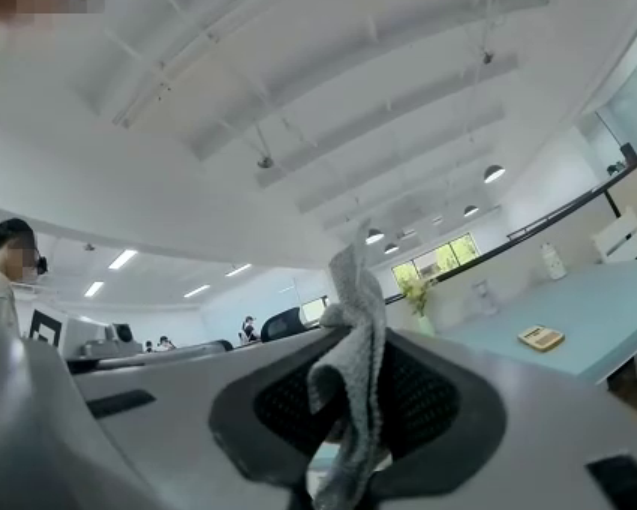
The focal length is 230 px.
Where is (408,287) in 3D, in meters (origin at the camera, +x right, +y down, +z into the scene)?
(0.415, 0.162, 1.018)

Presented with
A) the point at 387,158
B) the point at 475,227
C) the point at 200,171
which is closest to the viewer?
the point at 200,171

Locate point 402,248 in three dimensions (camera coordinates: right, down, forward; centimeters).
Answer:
(253.8, -15.7, 660.6)

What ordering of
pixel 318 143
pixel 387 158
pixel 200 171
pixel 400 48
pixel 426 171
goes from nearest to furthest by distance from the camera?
pixel 400 48, pixel 200 171, pixel 318 143, pixel 387 158, pixel 426 171

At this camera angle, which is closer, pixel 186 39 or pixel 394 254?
pixel 186 39

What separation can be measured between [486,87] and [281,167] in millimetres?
4135

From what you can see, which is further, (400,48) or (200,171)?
(200,171)

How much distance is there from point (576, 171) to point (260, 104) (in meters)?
5.408

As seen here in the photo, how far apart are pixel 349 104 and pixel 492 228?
5.478m

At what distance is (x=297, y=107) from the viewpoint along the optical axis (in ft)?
8.960

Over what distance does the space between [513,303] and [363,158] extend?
408.3cm

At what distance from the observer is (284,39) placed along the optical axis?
1.741m

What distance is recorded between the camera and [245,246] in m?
3.564

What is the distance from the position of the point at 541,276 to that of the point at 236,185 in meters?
3.937

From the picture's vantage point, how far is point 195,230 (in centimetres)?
284.7

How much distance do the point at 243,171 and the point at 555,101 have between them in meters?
5.587

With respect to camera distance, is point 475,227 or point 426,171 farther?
point 475,227

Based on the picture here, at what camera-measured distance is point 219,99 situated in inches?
88.68

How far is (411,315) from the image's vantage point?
1.084 meters

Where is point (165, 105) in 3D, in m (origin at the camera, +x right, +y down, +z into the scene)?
(-1.813, -1.556, 2.059)

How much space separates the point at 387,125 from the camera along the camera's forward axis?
339.7 cm

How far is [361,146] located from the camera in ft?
12.578

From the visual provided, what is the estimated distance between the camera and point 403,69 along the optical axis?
2.378m
